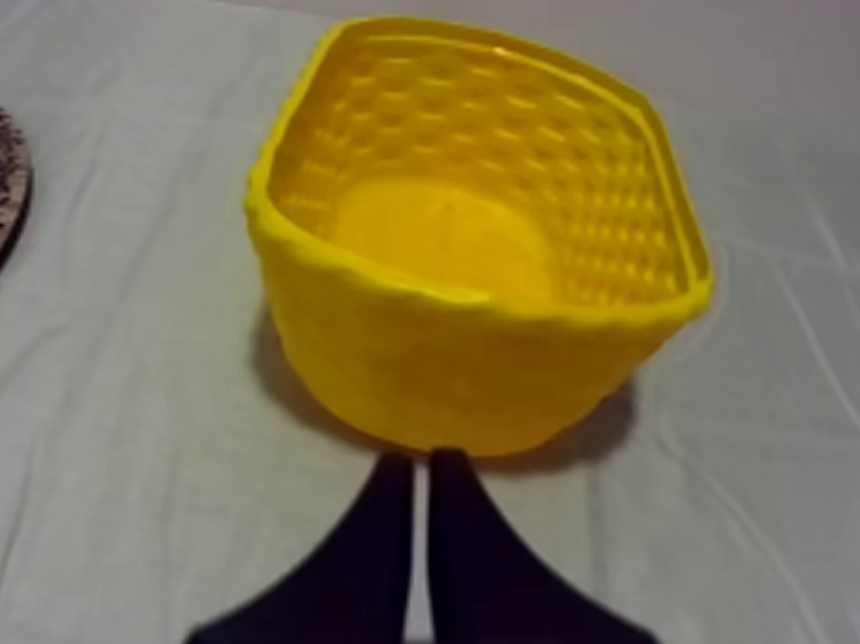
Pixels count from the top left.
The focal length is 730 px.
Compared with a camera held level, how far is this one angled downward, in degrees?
46 deg.
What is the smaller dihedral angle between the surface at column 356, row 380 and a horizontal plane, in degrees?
82 deg.
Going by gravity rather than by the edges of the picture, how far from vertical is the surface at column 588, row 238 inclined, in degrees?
17 deg.
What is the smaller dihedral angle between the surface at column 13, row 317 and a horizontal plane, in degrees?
0 deg.
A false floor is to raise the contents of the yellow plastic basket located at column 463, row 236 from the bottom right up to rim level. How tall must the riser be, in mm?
105 mm.
